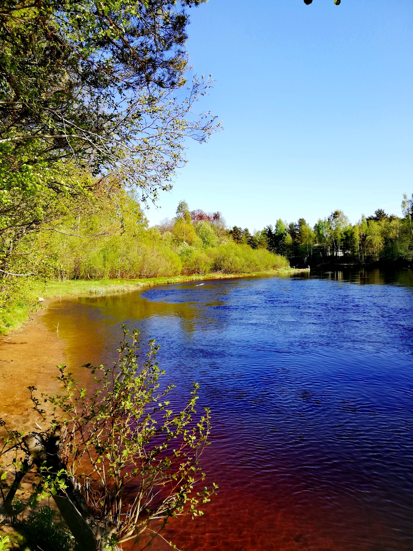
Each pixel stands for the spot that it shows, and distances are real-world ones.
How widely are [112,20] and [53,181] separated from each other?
3.13 m

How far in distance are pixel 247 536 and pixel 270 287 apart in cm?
4132

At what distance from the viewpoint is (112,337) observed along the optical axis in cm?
1909

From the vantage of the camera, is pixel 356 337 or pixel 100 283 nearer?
pixel 356 337

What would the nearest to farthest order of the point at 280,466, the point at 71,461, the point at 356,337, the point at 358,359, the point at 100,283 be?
the point at 71,461 → the point at 280,466 → the point at 358,359 → the point at 356,337 → the point at 100,283

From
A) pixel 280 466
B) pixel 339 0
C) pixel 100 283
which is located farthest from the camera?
pixel 100 283

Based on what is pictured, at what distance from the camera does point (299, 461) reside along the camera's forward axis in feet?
24.8

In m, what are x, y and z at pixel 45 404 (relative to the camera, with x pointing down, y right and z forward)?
(3.53, -4.40, 9.82)

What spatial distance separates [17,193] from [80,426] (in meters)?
7.89

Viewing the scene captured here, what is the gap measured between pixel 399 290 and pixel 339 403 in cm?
2967

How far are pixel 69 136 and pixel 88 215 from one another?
6.14 meters

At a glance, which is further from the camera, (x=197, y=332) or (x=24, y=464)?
(x=197, y=332)

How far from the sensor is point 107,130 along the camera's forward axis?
296 inches

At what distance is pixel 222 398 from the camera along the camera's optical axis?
1074cm

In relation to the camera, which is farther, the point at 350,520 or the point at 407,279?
the point at 407,279

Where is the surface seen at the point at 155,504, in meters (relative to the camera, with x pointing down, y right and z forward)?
(3.83, -0.85, 6.00)

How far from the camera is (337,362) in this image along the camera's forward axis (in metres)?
14.0

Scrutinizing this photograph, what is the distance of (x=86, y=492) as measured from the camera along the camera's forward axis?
215 inches

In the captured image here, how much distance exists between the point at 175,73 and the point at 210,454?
27.9 feet

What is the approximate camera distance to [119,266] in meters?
50.5

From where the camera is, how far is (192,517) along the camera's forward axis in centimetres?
510

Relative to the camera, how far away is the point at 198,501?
236 inches

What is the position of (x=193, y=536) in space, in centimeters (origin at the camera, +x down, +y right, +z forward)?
(398, -20, 548)
